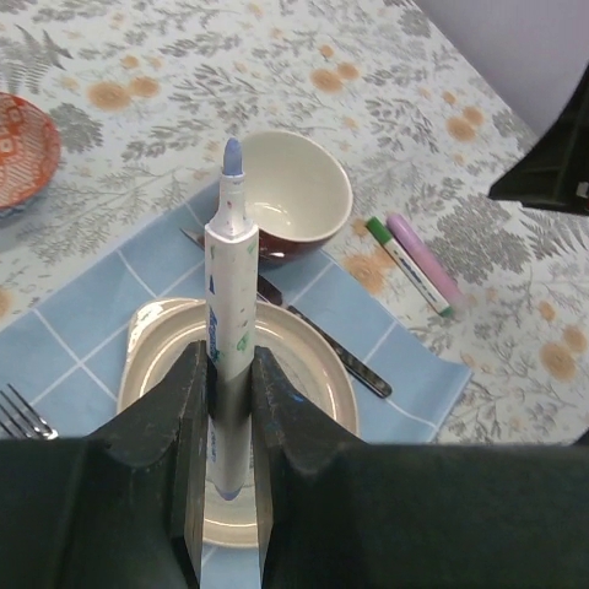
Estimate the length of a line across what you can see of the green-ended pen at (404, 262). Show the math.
Actual size ≈ 12.3 cm
Edge pixels: (369, 220), (449, 316)
Size in pixels = √((449 − 369)² + (316 − 220)²) = 125 px
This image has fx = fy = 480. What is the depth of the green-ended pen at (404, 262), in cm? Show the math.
Distance = focal length × actual size / size in pixels = 480 × 12.3 / 125 = 47.2 cm
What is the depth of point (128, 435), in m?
0.080
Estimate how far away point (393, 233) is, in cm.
48.8
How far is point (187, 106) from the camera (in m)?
0.509
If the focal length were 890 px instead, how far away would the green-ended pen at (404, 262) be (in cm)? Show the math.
Distance = focal length × actual size / size in pixels = 890 × 12.3 / 125 = 87.6 cm
